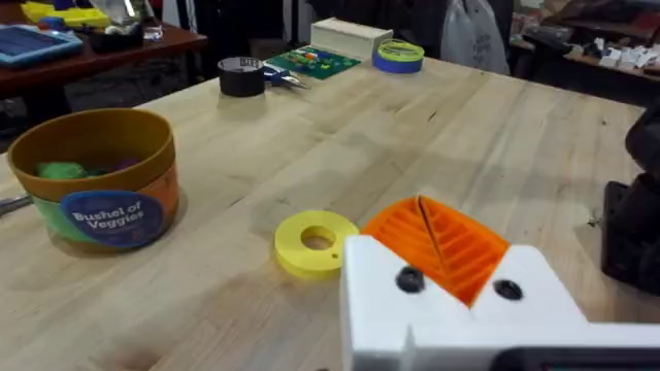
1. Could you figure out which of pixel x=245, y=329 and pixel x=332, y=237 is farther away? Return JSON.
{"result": "pixel x=332, y=237"}
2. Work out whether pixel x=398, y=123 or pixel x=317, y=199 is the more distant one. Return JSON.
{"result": "pixel x=398, y=123"}
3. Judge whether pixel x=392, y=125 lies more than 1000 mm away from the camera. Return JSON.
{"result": false}
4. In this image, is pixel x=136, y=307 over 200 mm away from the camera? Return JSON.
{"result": true}
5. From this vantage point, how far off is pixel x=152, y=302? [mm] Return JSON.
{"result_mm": 336}
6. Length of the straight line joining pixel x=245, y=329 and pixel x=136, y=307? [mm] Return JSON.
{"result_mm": 101}
